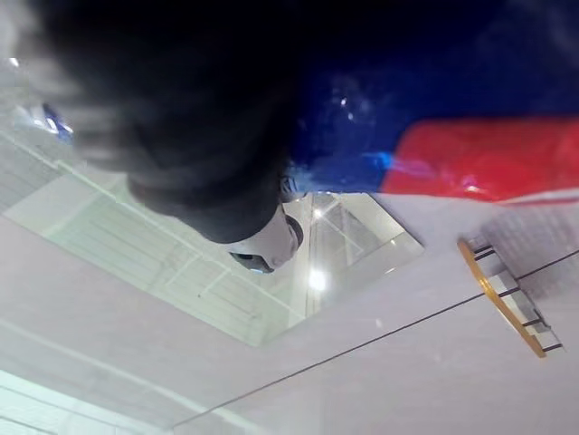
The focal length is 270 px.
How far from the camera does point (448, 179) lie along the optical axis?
0.067 m

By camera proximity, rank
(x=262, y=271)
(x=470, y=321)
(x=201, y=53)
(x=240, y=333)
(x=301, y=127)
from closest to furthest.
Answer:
(x=201, y=53) < (x=301, y=127) < (x=262, y=271) < (x=470, y=321) < (x=240, y=333)

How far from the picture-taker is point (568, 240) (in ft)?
1.589

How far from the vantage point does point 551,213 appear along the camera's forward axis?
17.94 inches

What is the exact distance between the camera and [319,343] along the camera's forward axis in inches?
30.01

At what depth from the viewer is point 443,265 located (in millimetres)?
549

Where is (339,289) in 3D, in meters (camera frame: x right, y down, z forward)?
(0.131, 0.142, 0.622)

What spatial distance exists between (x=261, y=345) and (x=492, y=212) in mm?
643

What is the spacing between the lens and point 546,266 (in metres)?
0.525

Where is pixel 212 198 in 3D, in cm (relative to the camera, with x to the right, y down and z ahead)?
(-1.7, -0.7, 6.5)

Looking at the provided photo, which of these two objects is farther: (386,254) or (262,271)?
(386,254)

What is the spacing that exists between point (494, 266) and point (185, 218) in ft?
2.120

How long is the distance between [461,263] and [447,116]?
1.907ft

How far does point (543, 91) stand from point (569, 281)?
2.399 feet

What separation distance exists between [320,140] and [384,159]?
1.7 cm

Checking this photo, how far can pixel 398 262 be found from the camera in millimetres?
554

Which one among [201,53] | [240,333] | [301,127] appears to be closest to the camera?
[201,53]

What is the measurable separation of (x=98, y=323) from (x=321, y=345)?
64.7 centimetres

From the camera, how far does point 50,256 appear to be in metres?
0.643

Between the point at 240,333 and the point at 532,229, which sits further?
the point at 240,333

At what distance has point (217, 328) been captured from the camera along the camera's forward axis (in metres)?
0.767

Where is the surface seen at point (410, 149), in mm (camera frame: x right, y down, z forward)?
(32, -19, 68)

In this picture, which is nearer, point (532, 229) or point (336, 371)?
point (532, 229)
